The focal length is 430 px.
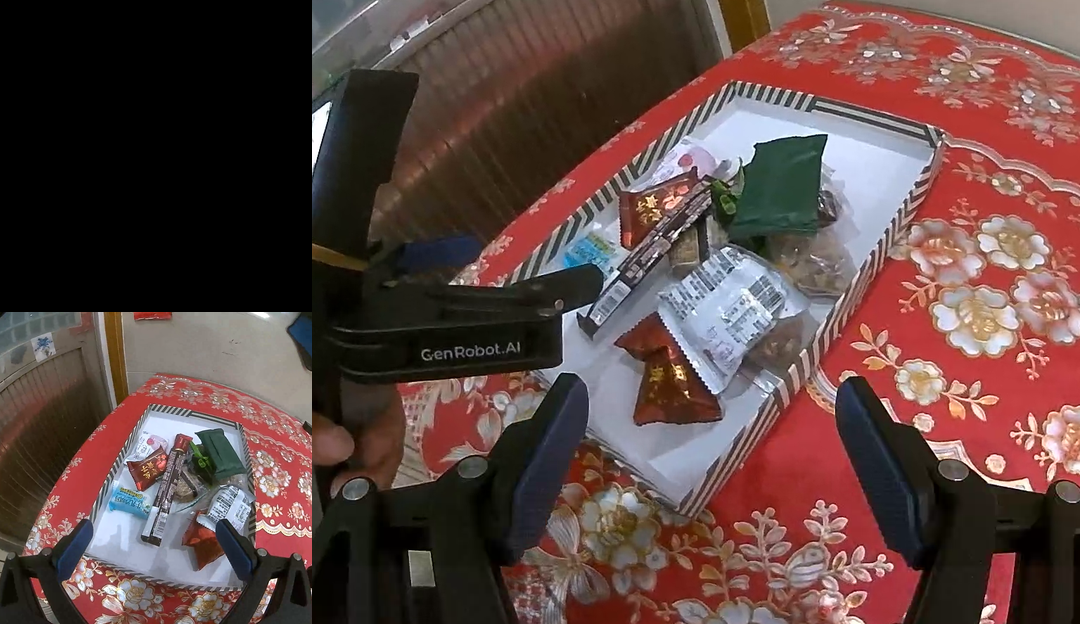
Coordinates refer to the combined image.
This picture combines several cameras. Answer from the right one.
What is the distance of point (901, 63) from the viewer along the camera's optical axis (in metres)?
0.404

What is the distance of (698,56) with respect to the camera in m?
0.714

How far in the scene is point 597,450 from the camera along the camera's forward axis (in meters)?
0.262

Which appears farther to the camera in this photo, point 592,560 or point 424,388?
point 424,388

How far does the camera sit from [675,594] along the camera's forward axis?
0.660 ft

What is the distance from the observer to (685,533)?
0.721 feet

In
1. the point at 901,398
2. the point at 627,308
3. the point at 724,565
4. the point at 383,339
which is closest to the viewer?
the point at 383,339

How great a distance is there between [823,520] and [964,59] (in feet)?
1.702

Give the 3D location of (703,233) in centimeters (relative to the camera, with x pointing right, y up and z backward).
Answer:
(0.5, 5.5, -30.1)

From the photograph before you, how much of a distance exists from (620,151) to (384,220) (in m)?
0.359

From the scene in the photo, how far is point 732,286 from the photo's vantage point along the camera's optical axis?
22.6 centimetres

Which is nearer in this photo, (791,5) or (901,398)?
(901,398)

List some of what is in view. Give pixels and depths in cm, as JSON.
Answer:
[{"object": "white printed packet", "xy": [727, 306], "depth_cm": 22.6}, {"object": "red tablecloth", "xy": [1067, 381], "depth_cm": 19.1}]

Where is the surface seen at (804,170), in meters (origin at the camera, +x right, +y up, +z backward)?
(0.068, 0.088, -0.255)

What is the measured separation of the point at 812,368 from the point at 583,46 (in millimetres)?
590

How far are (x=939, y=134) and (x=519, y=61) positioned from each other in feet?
1.778

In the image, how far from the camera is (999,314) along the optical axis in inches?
9.03

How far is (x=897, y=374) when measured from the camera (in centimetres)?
23.4
